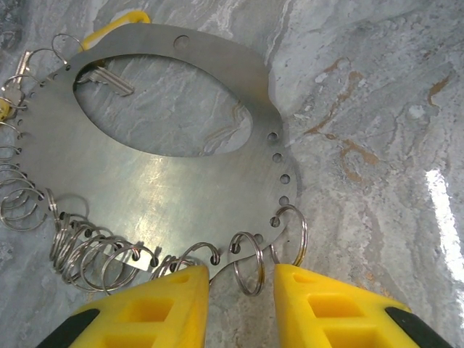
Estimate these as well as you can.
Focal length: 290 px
The silvery perforated strip @ 168,203 measures 11.1 centimetres across.
Between the silvery perforated strip @ 168,203 and the yellow tag @ 135,16, the lens is nearest to the silvery perforated strip.
